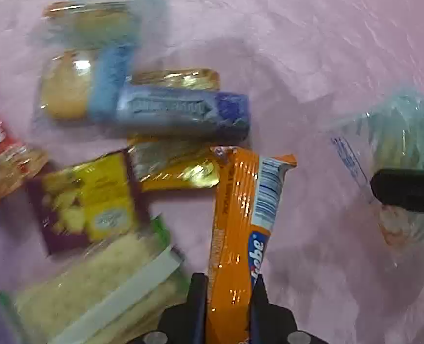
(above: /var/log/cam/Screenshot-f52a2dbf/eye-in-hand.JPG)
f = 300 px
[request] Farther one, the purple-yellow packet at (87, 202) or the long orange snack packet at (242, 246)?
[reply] purple-yellow packet
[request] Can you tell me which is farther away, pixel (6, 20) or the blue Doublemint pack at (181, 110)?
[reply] pixel (6, 20)
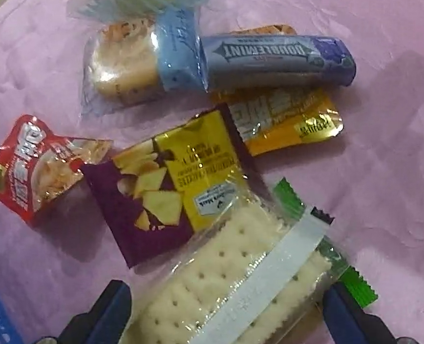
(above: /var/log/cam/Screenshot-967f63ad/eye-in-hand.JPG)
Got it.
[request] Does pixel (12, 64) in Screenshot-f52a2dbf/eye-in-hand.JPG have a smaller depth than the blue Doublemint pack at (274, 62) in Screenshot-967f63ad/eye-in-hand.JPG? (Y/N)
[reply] N.
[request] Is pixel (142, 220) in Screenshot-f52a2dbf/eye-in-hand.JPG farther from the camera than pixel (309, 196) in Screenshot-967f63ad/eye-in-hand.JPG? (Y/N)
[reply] Y.
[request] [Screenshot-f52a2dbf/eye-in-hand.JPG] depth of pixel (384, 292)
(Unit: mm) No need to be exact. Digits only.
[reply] 177
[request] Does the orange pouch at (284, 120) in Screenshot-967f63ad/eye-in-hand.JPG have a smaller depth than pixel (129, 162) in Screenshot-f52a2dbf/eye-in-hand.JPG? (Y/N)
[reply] Y.
